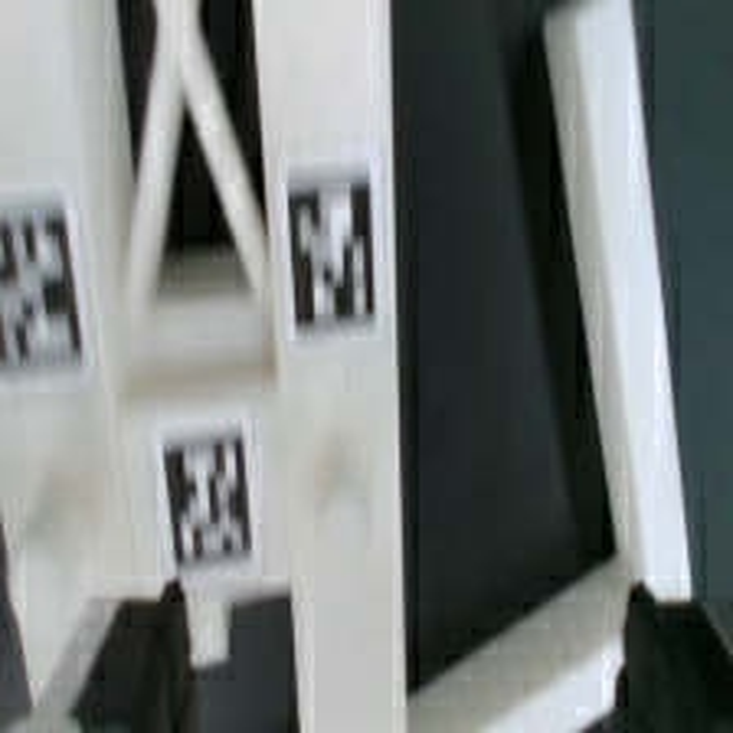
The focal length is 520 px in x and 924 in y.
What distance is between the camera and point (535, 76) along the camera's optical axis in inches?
8.59

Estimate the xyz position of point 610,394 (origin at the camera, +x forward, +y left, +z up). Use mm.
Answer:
(229, -105, -8)

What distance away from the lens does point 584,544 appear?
262 mm

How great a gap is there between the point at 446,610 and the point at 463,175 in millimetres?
123

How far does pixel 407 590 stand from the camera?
25.8cm

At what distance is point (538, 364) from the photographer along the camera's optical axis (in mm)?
242

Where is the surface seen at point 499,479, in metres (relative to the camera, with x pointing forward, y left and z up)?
(0.252, -0.062, -0.033)

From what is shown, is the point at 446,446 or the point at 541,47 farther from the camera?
the point at 446,446

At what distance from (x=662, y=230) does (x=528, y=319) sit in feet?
0.21

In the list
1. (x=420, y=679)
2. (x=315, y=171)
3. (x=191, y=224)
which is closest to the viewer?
(x=315, y=171)

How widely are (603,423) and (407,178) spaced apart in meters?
0.11

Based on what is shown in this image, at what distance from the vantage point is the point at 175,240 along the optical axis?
0.21 metres

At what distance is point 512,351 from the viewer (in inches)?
9.48

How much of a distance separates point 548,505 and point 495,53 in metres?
0.12

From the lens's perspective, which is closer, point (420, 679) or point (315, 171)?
point (315, 171)

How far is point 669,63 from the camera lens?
22.2cm

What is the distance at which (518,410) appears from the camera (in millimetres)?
247

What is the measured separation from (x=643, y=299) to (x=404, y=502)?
11.5cm

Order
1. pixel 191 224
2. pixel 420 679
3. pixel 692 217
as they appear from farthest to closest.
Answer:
pixel 420 679
pixel 692 217
pixel 191 224

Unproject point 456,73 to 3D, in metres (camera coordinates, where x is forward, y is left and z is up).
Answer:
(0.215, -0.035, 0.067)

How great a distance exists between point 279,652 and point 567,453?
15.1 cm

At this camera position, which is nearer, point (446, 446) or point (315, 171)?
point (315, 171)

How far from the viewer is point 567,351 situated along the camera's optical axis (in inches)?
9.54
